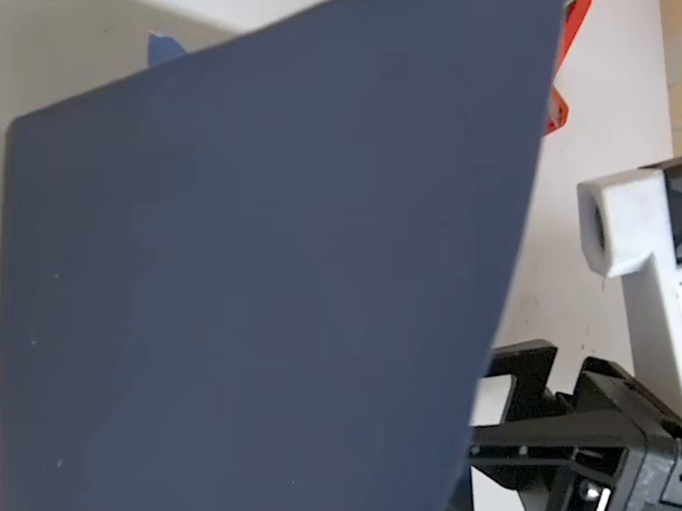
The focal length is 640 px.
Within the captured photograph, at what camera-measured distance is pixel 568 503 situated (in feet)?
0.667

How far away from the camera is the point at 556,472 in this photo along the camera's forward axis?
0.698ft

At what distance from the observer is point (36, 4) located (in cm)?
24.3

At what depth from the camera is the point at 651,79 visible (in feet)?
2.102

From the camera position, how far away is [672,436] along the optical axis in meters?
0.213
